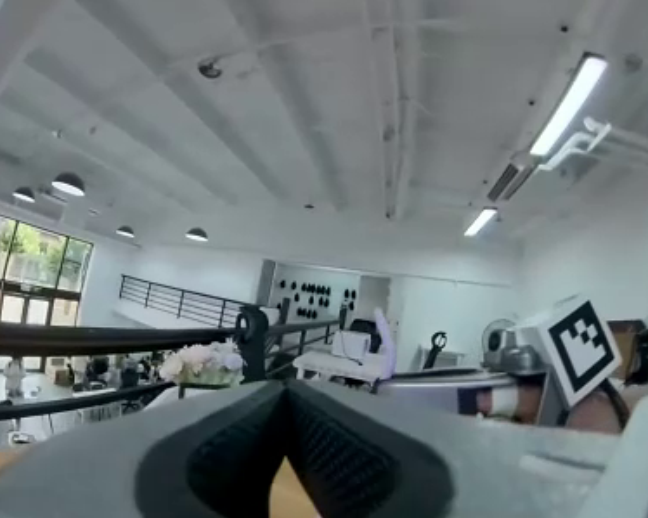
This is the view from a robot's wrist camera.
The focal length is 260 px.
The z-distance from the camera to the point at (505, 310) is 532 centimetres.
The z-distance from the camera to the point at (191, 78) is 277 centimetres.
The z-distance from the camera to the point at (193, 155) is 464 centimetres.
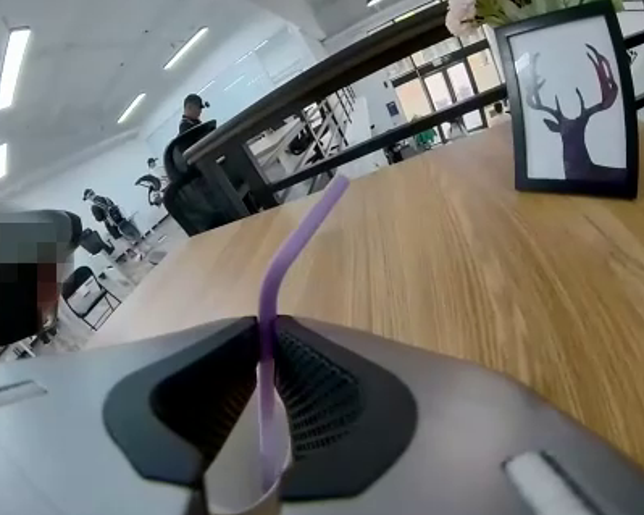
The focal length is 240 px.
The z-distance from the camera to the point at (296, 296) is 35 centimetres.
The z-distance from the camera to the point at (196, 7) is 269 centimetres.
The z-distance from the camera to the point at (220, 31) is 352 centimetres.
